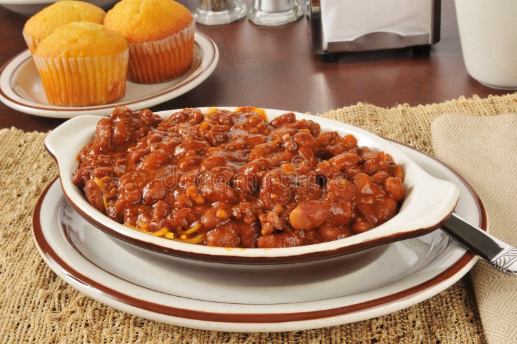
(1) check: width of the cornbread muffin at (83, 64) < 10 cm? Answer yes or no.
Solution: Yes.
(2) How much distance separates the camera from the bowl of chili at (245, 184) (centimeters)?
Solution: 49.1 cm.
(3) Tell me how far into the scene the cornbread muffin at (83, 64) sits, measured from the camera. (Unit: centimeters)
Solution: 71.3 cm.
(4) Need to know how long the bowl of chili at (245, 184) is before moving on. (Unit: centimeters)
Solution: 21.7 cm.
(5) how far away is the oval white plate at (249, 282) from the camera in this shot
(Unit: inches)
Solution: 18.8 in.
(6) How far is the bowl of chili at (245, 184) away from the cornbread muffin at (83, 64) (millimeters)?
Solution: 272 mm.
